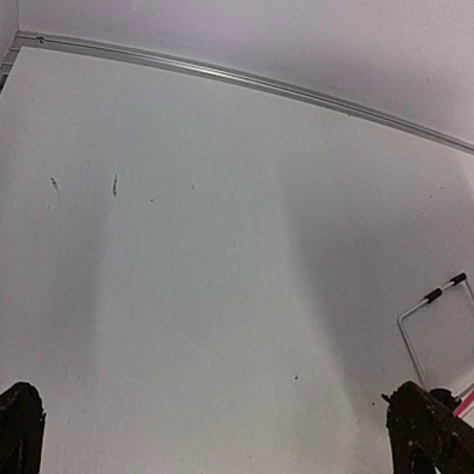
Should you shift left or right to be lined up with the whiteboard at pixel (193, 256)?

left

How far forward until the jaws are level with the whiteboard at pixel (193, 256)?

Estimated 274 millimetres.

